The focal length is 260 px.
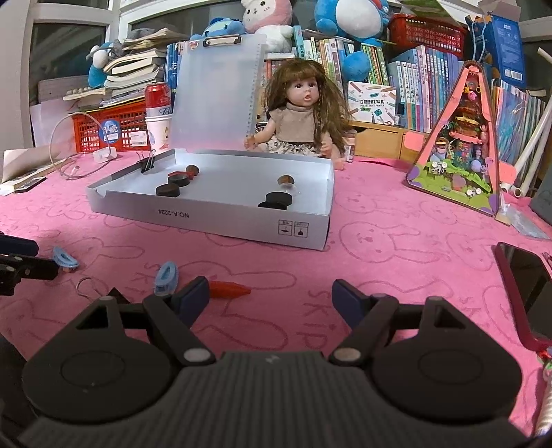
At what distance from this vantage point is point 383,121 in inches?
21.44

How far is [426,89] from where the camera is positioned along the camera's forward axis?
1.636 feet

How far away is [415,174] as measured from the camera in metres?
0.40

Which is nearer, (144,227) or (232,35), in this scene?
(144,227)

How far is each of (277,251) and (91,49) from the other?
106.5cm

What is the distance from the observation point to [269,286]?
191 millimetres

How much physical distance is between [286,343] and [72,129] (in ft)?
3.14

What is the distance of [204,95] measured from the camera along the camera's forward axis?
558 mm

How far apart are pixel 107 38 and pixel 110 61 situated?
0.893 feet

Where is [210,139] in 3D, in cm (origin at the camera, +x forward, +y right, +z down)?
(56.6, -14.6, -18.6)

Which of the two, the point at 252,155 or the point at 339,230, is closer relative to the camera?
the point at 339,230

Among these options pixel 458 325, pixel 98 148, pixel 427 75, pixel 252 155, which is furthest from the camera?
pixel 98 148

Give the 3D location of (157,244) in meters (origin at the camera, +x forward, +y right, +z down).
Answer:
(0.231, -0.112, 0.024)

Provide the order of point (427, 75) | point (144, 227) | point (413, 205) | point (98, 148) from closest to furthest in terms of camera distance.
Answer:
point (144, 227), point (413, 205), point (427, 75), point (98, 148)

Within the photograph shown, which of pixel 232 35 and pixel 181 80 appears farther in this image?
pixel 181 80

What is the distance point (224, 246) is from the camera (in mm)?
235

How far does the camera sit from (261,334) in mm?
150

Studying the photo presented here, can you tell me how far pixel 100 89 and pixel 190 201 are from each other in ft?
2.09

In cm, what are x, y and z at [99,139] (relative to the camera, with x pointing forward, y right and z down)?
(66.7, -56.3, -26.2)

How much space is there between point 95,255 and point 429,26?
0.82 m

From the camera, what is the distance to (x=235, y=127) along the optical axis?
1.803 ft

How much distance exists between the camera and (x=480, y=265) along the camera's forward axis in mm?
208

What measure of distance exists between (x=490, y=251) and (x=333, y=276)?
220 mm
